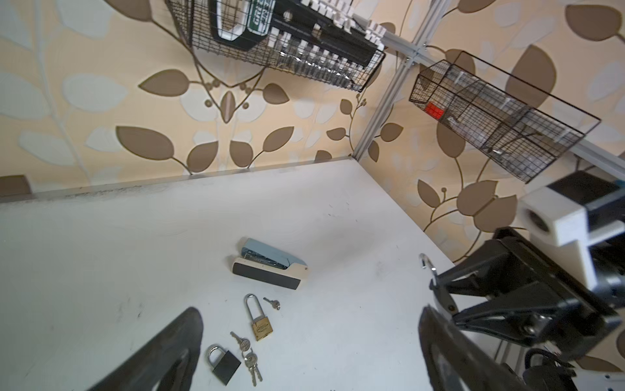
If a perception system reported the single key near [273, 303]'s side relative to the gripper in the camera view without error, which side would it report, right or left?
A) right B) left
B
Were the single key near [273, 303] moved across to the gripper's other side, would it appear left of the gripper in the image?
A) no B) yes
A
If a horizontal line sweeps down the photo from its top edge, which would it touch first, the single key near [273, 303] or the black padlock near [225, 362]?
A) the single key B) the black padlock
A
